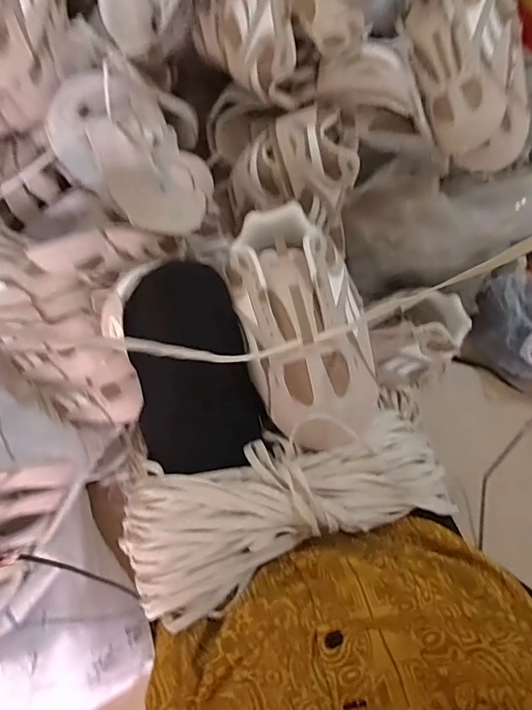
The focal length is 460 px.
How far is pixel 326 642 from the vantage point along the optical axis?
0.996 feet

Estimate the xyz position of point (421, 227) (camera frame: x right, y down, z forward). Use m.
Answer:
(0.257, -0.211, 0.760)

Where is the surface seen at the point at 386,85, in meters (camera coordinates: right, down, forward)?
(0.159, -0.354, 0.607)

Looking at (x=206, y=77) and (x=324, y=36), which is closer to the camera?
(x=324, y=36)

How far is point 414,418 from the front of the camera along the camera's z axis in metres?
0.76

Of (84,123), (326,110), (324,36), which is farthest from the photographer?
(84,123)

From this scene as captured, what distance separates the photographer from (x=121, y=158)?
686 millimetres

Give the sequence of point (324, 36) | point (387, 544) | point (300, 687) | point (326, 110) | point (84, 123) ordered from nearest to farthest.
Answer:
point (300, 687) → point (387, 544) → point (324, 36) → point (326, 110) → point (84, 123)

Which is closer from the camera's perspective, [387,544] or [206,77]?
[387,544]

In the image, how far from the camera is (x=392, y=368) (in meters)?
0.75

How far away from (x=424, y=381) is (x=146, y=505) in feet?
1.84

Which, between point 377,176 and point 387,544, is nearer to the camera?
point 387,544

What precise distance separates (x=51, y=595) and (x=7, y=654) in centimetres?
7.8

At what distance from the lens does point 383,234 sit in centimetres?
79.3

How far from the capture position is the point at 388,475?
1.321ft

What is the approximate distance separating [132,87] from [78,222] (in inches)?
9.61

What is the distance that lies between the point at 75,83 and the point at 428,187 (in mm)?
615

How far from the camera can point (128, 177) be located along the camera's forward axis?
0.70m

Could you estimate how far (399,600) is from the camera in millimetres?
347

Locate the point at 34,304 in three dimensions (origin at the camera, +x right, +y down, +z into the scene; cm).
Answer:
(-34.4, -7.5, 68.3)

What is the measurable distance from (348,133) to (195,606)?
25.71 inches

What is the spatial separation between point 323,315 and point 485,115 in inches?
16.26

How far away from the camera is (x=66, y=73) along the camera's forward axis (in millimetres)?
782
